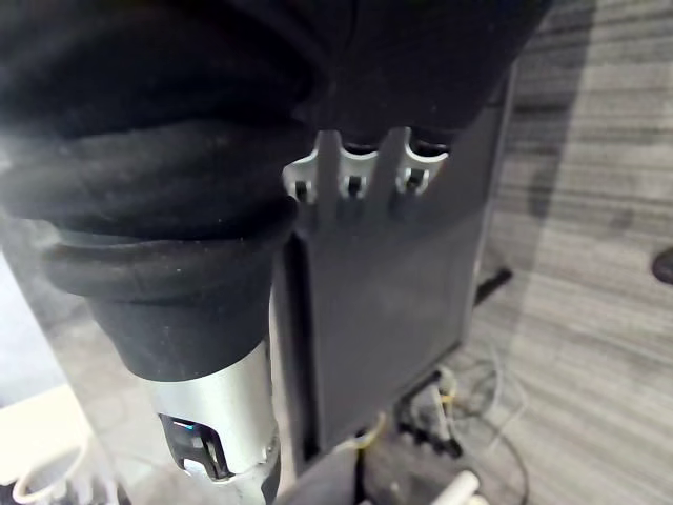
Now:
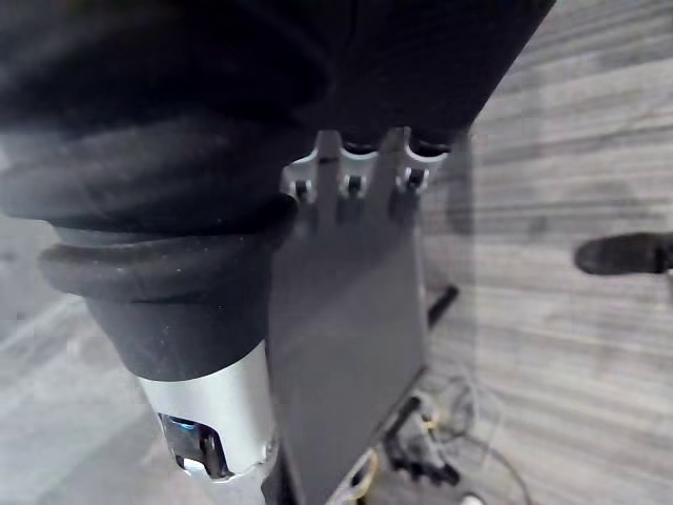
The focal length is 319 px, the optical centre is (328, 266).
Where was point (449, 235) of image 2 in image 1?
[521, 214]
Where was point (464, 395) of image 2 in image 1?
[488, 378]
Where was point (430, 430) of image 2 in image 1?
[444, 404]
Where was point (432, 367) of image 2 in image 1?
[464, 346]
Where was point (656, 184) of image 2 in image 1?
out of view
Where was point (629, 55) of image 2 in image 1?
out of view
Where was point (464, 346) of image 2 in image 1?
[501, 332]
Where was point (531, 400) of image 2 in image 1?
[558, 397]
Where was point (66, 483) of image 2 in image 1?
hidden
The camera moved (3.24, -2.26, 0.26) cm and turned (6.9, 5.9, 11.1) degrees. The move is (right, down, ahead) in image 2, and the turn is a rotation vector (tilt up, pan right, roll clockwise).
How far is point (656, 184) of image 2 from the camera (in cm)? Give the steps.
Same point in image 1: out of view, so can't triangulate
Depth ~ 46.8 cm
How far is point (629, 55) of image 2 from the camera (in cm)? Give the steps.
Same point in image 1: out of view, so can't triangulate
Depth ~ 43.5 cm
